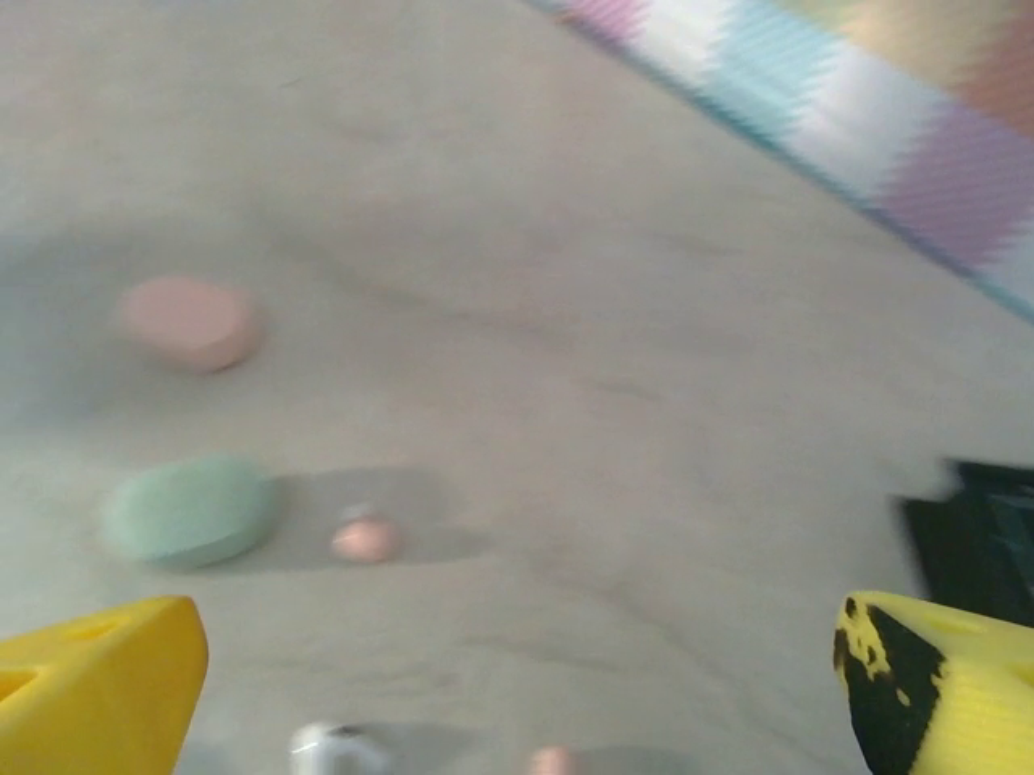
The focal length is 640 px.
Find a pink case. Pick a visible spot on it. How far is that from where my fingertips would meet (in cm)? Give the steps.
Where the fingertips would meet: at (519, 629), depth ~ 9.3 cm
Pink case: at (184, 320), depth ~ 30.1 cm
Ahead = object depth - fingertip depth = 30.1 - 9.3 = 20.8 cm
Right of the fingertips ~ -15.6 cm
Down from the fingertips ~ -6.8 cm
Distance = sqrt(ahead**2 + right**2 + down**2) = sqrt(20.8**2 + (-15.6)**2 + (-6.8)**2) = 26.9 cm
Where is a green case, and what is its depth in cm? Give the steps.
Position in the image: (189, 509)
Opposite edges: (182, 463), (199, 567)
Apparent size = sqrt((199 - 182)**2 + (567 - 463)**2) = 105 px
Actual size ~ 4.2 cm
Depth = focal length * actual size / apparent size = 640 * 4.2 / 105 = 25.6 cm
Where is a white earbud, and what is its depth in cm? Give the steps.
Position in the image: (332, 749)
Opposite edges: (291, 749), (386, 749)
Apparent size = 386 - 291 = 95 px
Actual size ~ 3.4 cm
Depth = focal length * actual size / apparent size = 640 * 3.4 / 95 = 22.9 cm
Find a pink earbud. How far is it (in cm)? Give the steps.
Position in the image: (365, 538)
Opposite edges: (342, 525), (396, 552)
Apparent size = sqrt((396 - 342)**2 + (552 - 525)**2) = 60 px
Actual size ~ 2.6 cm
Depth = focal length * actual size / apparent size = 640 * 2.6 / 60 = 27.7 cm
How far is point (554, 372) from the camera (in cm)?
34.1
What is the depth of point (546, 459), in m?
0.309
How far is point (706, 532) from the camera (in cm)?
29.6
